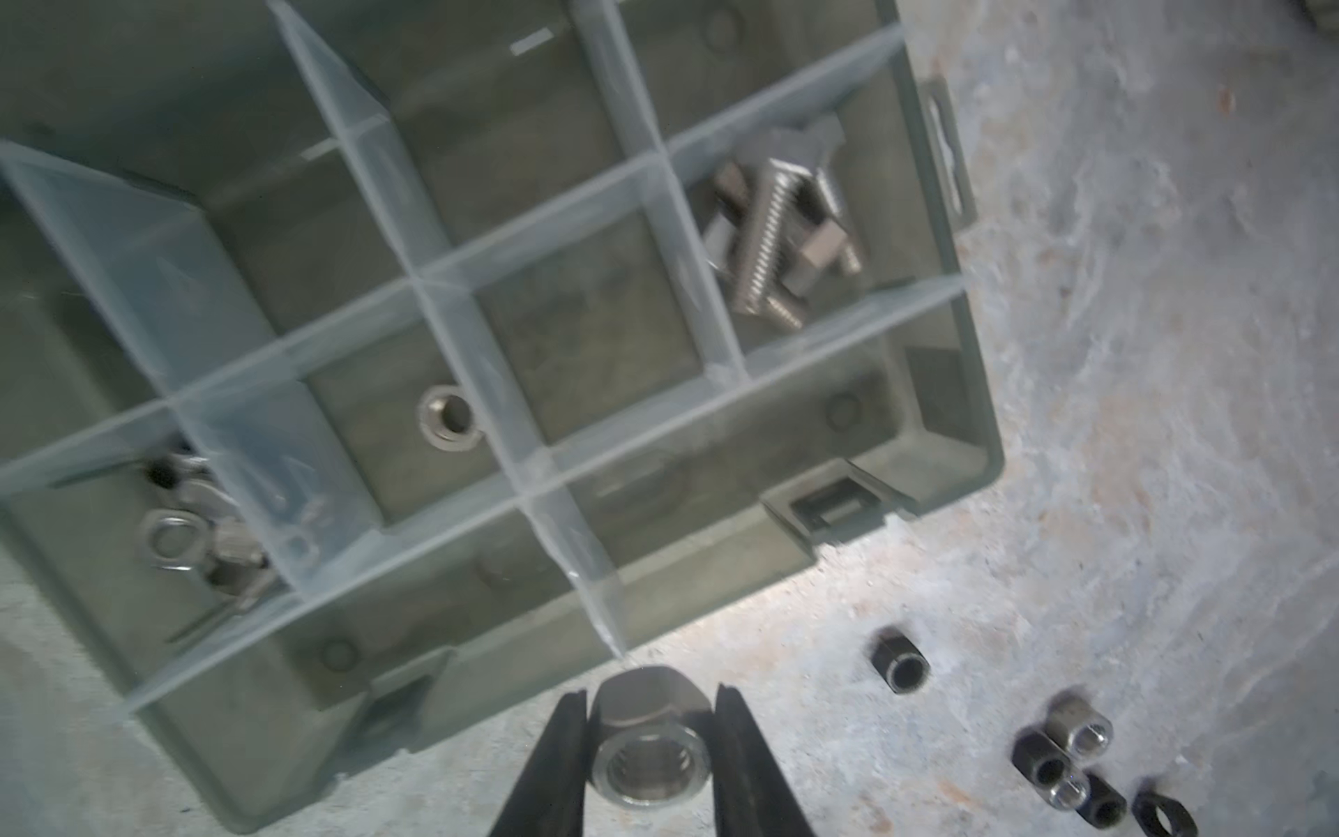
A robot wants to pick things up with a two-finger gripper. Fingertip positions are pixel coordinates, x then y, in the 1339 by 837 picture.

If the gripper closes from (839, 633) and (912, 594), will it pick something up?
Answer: No

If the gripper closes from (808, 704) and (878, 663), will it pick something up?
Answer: No

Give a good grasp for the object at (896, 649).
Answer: [[862, 689], [928, 627]]

